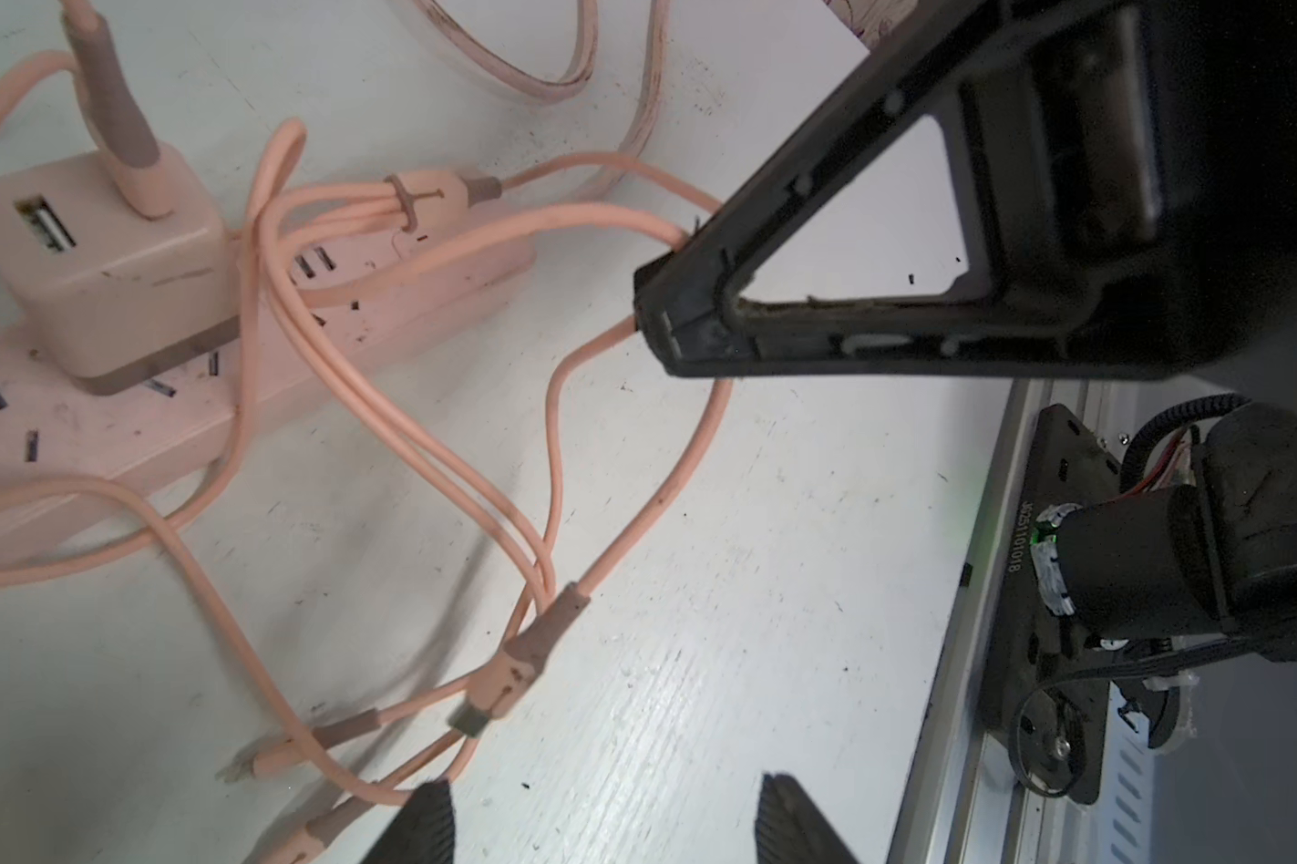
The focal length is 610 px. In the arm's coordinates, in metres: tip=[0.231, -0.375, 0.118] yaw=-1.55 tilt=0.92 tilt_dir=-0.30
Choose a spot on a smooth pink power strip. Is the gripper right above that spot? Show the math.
Smooth pink power strip: at (117, 426)
Spot straight below the gripper: (477, 771)
Offset right in the image ≈ -0.101 m
Offset up in the image ≈ 0.078 m
Image right, in the arm's axes = (cos(yaw), sin(yaw)) = (cos(-1.55), sin(-1.55)) = (0.021, -1.000)
Image up, in the arm's axes = (-sin(yaw), cos(yaw)) = (1.000, 0.021)
Move = offset right * image right + offset up * image up = -0.101 * (0.021, -1.000) + 0.078 * (1.000, 0.021) = (0.076, 0.103) m
Target = tip + move = (0.231, -0.375) + (0.076, 0.103) = (0.307, -0.272) m
Distance to move = sqrt(0.076^2 + 0.103^2) = 0.128 m
Lined up (within 0.02 m)? 0.128 >= 0.02, so no
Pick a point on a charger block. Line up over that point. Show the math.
Charger block: at (98, 271)
Spot straight below the gripper: (477, 771)
Offset right in the image ≈ -0.096 m
Offset up in the image ≈ 0.091 m
Image right, in the arm's axes = (cos(yaw), sin(yaw)) = (cos(-1.55), sin(-1.55)) = (0.021, -1.000)
Image up, in the arm's axes = (-sin(yaw), cos(yaw)) = (1.000, 0.021)
Move = offset right * image right + offset up * image up = -0.096 * (0.021, -1.000) + 0.091 * (1.000, 0.021) = (0.089, 0.098) m
Target = tip + move = (0.231, -0.375) + (0.089, 0.098) = (0.320, -0.277) m
Distance to move = sqrt(0.089^2 + 0.098^2) = 0.132 m
Lined up before the move (within 0.02 m)? 0.132 >= 0.02, so no
